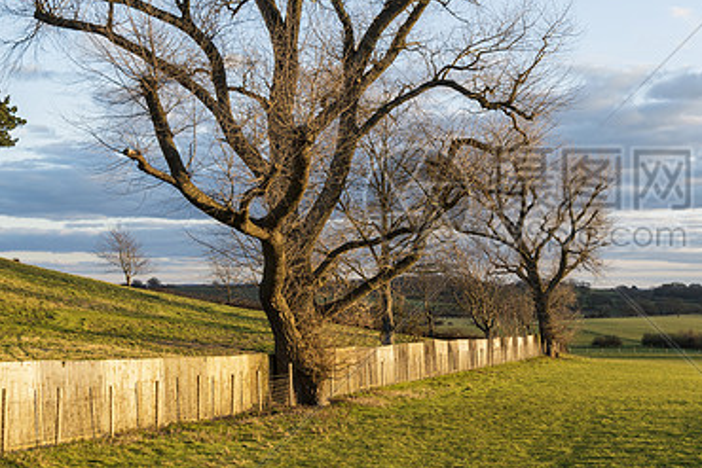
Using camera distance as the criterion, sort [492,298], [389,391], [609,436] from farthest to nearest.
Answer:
[492,298]
[389,391]
[609,436]

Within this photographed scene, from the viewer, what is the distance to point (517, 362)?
153 ft

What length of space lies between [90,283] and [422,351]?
3184 cm

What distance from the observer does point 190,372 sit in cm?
1993

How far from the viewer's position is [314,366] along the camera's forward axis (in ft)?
74.8

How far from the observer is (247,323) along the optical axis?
54398 mm

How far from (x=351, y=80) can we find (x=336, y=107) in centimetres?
116

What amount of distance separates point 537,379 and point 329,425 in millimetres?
17257

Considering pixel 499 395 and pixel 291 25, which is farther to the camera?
pixel 499 395

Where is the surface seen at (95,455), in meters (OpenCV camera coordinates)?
(-4.00, 3.60, 15.28)

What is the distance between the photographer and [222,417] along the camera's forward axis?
821 inches

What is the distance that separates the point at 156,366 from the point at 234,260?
9425 millimetres

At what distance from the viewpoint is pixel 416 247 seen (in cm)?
2400

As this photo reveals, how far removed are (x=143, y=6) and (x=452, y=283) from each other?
36302 mm

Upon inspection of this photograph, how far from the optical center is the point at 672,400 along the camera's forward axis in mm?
25709

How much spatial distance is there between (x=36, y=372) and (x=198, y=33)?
8.52 metres

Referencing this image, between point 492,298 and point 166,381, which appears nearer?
point 166,381

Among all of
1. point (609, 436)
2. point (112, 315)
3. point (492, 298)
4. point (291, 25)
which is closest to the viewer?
point (609, 436)

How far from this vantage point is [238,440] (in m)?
17.7

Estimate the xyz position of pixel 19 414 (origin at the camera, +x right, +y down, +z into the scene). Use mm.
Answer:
(-5205, 2903, 15470)

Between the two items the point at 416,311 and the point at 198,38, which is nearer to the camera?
the point at 198,38

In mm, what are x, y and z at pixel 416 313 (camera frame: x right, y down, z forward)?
(4797, 5568, 60595)

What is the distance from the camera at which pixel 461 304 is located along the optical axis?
2231 inches
